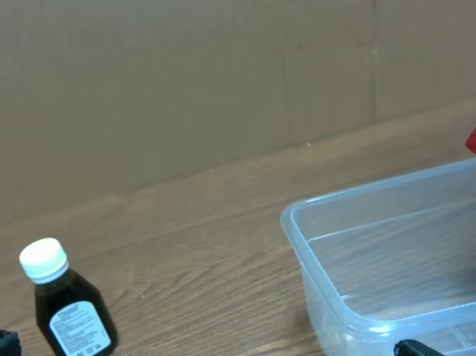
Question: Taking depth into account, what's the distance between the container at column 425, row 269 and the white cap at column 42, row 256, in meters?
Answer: Around 0.311 meters.

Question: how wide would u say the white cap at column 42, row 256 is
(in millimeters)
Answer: Around 30 millimeters.

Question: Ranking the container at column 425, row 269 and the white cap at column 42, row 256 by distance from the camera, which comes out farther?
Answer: The container.

